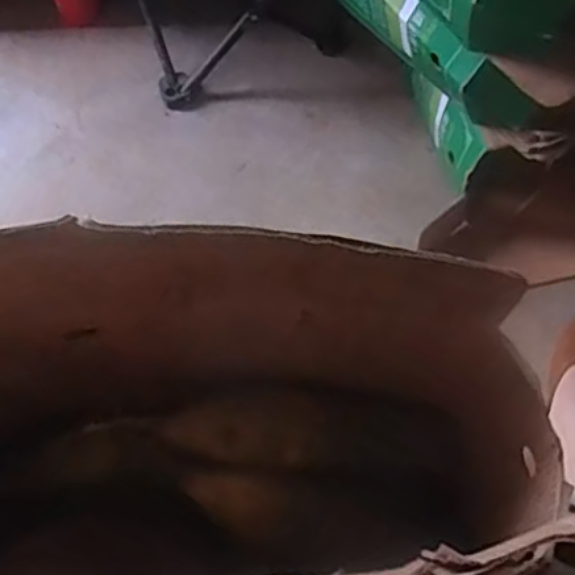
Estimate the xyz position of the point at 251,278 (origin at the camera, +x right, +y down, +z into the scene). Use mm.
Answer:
(-19, -5, 414)

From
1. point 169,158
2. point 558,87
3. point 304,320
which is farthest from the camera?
point 169,158

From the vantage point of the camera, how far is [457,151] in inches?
33.09

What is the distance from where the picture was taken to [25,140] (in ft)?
3.256

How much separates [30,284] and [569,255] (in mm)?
631

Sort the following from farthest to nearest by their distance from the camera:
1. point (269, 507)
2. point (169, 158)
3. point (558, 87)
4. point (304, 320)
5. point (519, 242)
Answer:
point (169, 158) → point (519, 242) → point (558, 87) → point (269, 507) → point (304, 320)

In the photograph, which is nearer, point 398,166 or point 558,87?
point 558,87

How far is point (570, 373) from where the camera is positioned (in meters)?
0.745

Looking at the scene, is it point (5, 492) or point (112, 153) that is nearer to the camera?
point (5, 492)

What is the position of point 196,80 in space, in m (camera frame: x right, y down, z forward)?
(-0.119, -0.270, 0.990)

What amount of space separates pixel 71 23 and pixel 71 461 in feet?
2.498

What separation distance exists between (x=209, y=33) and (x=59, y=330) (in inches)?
25.74

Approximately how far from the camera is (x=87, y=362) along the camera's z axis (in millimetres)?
494

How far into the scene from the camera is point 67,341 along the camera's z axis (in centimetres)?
47.2

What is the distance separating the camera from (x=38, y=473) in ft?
1.740

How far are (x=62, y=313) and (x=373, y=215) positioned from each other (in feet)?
1.721

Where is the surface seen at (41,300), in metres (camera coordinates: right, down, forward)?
(-0.138, 0.007, 0.430)

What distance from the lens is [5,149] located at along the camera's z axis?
993mm

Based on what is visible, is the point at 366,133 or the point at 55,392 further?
the point at 366,133

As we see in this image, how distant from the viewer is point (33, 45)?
1060 mm

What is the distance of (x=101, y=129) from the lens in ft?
3.235

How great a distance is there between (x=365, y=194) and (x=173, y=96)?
0.933 feet

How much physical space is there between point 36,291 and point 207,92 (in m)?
0.628
